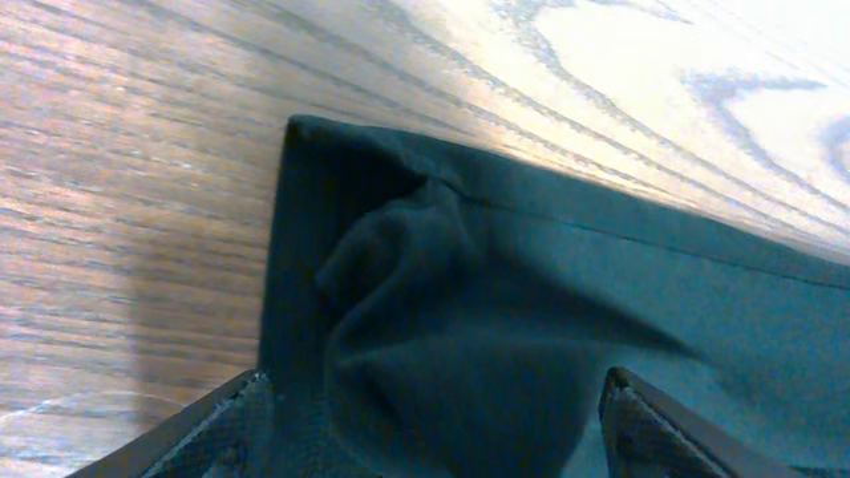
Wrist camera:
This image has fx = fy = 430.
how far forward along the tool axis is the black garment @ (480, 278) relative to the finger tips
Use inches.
2.3 inches

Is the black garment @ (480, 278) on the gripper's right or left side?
right

